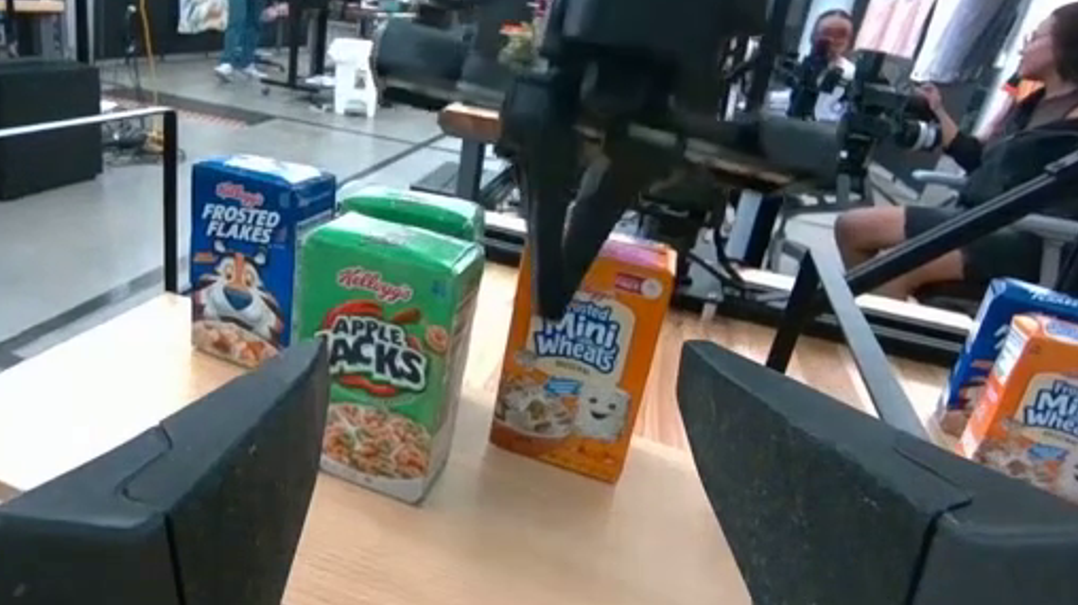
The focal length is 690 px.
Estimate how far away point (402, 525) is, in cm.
31.9
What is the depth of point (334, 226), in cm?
31.9
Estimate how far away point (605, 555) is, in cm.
31.6
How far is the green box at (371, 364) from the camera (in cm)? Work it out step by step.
Actual size: about 13.0 cm
Endpoints: (351, 477), (398, 223)
Apparent size = sqrt((398 - 351)^2 + (477 - 223)^2) = 258 px
Depth = focal length * actual size / apparent size = 690 * 13.0 / 258 = 34.8 cm
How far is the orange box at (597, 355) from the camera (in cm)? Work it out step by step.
Actual size: about 7.1 cm
Endpoints: (510, 335), (650, 367)
Apparent size = sqrt((650 - 510)^2 + (367 - 335)^2) = 144 px
Depth = focal length * actual size / apparent size = 690 * 7.1 / 144 = 34.0 cm
